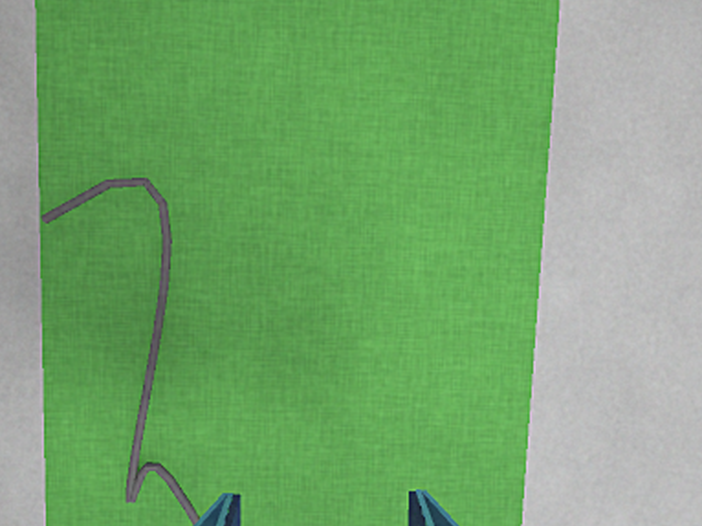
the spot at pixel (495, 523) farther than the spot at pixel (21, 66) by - 1.1 inches
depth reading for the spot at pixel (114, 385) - 7.9 inches
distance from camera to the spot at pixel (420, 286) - 8.1 inches
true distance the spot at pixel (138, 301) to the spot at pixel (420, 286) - 4.6 inches
